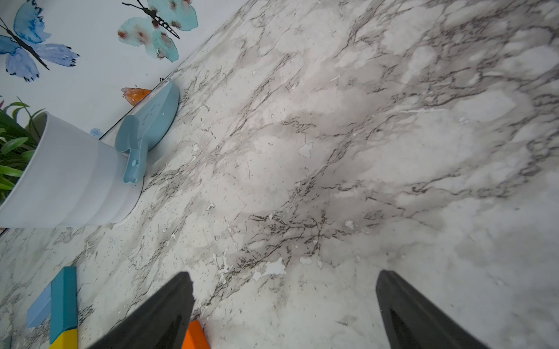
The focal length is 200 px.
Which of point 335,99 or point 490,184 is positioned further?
point 335,99

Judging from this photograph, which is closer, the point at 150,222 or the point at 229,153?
the point at 229,153

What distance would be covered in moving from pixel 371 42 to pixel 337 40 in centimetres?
4.0

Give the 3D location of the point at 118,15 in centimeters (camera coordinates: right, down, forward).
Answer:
(-28.0, -25.4, 33.7)

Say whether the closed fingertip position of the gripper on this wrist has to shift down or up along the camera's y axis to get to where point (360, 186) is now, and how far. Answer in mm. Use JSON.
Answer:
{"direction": "up", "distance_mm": 40}

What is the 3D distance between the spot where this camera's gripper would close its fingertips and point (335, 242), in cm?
7.7

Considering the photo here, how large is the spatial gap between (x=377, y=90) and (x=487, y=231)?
0.131 metres

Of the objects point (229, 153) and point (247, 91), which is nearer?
point (229, 153)

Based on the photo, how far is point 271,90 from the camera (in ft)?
0.819

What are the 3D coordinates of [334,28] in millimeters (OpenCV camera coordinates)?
(65, -165, 238)

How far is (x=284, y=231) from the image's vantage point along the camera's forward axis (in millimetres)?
181

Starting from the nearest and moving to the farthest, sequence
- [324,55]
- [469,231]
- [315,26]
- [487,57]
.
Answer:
[469,231] < [487,57] < [324,55] < [315,26]

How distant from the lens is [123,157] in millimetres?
286

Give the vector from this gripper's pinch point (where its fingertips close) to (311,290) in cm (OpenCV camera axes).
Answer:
(2.4, 3.6, 5.9)

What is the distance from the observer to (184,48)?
406 mm

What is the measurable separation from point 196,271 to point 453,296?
217mm

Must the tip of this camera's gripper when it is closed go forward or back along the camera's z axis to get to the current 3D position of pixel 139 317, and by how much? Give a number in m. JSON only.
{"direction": "back", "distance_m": 0.028}

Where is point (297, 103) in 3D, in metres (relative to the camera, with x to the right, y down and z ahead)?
(0.019, -0.075, 0.224)

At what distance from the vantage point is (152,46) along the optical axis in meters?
0.385

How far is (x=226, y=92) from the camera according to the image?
29.0cm

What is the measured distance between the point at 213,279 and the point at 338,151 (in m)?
0.170

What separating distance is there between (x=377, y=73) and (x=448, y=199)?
124mm

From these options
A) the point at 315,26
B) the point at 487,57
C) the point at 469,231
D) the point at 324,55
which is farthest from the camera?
the point at 315,26

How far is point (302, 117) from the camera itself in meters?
0.214

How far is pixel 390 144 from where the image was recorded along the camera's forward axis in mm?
165

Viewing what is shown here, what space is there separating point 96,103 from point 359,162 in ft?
1.777

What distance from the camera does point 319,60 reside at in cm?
23.0
